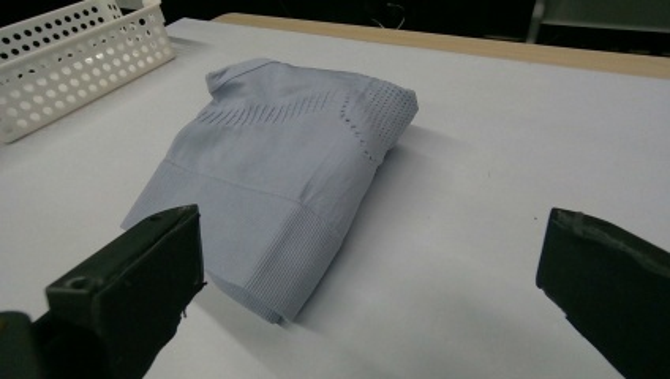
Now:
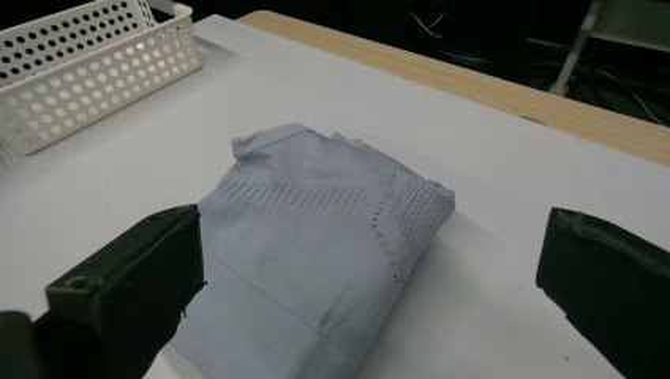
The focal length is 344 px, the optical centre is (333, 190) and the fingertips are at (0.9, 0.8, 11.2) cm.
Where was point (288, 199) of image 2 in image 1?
[263, 117]
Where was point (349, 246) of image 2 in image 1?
[321, 137]
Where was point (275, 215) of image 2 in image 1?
[252, 132]
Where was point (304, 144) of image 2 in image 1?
[273, 71]
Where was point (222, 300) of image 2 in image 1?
[208, 200]
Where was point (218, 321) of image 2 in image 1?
[206, 215]
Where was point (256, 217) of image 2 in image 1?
[235, 137]
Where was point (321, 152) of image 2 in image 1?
[289, 73]
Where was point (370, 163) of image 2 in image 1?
[334, 74]
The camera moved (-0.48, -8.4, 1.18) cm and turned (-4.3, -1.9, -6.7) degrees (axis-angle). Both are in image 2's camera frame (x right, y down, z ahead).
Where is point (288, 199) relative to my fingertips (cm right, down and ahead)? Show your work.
Match in image 1: (263, 117)
Lens distortion: small
With the camera's turn undone = (263, 117) rotated by (4.3, 1.9, 6.7) degrees = (284, 83)
Shift in y = 83 - 199 = -116 px
Pixels from centre = 83 - 190 = -107 px
Depth = (focal length × move down - pixels from centre × move ahead) / shift = (344 × (-8.4) - (-107) × 1.18) / (-116) = (-2889.6 - (-126.26)) / (-116) = -2763.34 / (-116) = 23.8 cm
Right of the camera = (x - centre x) × depth / focal length = (288 - 333) × 23.8 / 344 = -3.1 cm
Down from the camera = (y - centre y) × depth / focal length = (199 - 190) × 23.8 / 344 = 0.6 cm
From the fingertips = (right, down, depth) - fingertips = (-3.1, 0.6, 23.8) - (0.9, 0.8, 11.2) = (-4.0, -0.2, 12.6) cm
Between the fingers? no
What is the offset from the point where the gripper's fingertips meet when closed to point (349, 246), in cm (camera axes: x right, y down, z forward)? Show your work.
Match in image 1: (321, 137)
Lens distortion: small
With the camera's turn undone = (321, 137) rotated by (4.3, 1.9, 6.7) degrees = (340, 110)
Shift in y = 110 - 246 = -136 px
Pixels from centre = 110 - 190 = -80 px
Depth = (focal length × move down - pixels from centre × move ahead) / shift = (344 × (-8.4) - (-80) × 1.18) / (-136) = (-2889.6 - (-94.4)) / (-136) = -2795.2 / (-136) = 20.6 cm
Right of the camera = (x - centre x) × depth / focal length = (349 - 333) × 20.6 / 344 = 1.0 cm
Down from the camera = (y - centre y) × depth / focal length = (246 - 190) × 20.6 / 344 = 3.4 cm
From the fingertips = (right, down, depth) - fingertips = (1.0, 3.4, 20.6) - (0.9, 0.8, 11.2) = (0.1, 2.6, 9.4) cm
Between the fingers? no
